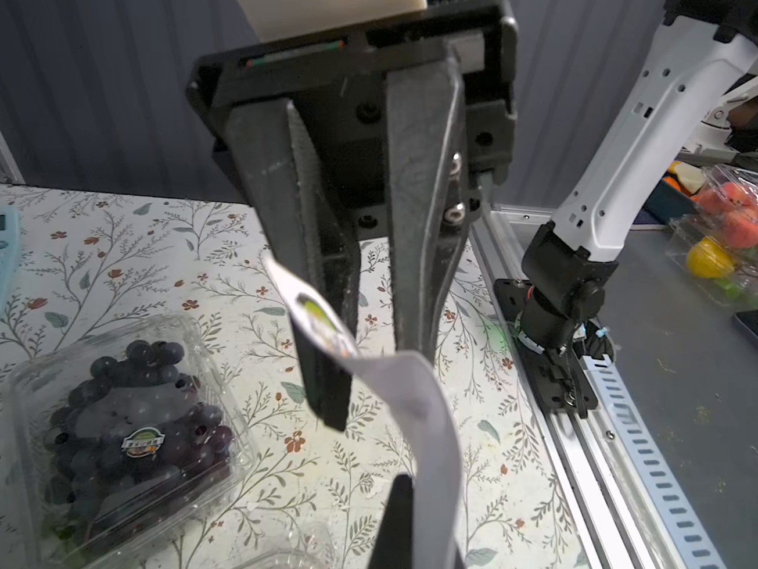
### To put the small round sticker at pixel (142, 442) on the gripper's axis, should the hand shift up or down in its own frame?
down

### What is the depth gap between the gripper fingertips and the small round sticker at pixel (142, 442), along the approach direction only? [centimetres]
13.1

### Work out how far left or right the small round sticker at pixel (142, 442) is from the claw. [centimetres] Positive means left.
+18.8

